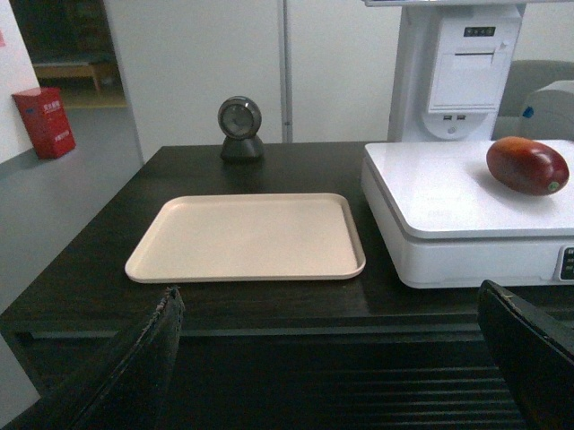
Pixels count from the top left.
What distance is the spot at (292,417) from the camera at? 443 mm.
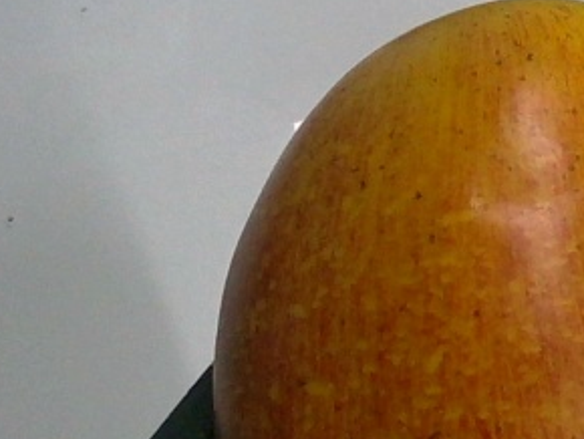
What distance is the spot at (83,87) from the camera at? 234 mm.
